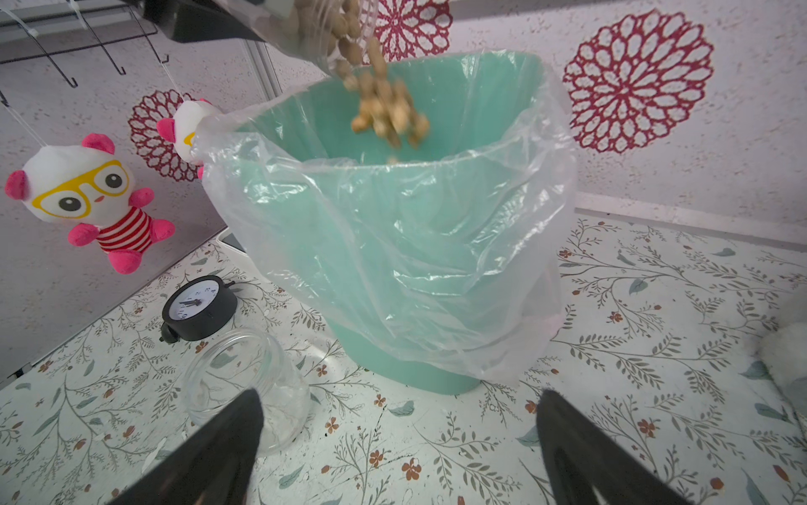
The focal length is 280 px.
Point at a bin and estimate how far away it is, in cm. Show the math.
Position in the image: (394, 270)
Opposite edges: (256, 266), (575, 195)
Apparent size = √((575 − 256)² + (266 − 195)²) = 327 px
True size ≈ 18.8 cm
Distance = focal length × true size ÷ apparent size = 280 × 18.8 ÷ 327 = 16.1 cm
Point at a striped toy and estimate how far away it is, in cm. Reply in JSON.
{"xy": [83, 192], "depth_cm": 41.7}
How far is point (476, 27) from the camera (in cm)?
45.0
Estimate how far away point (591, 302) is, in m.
0.35
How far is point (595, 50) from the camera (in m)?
0.39
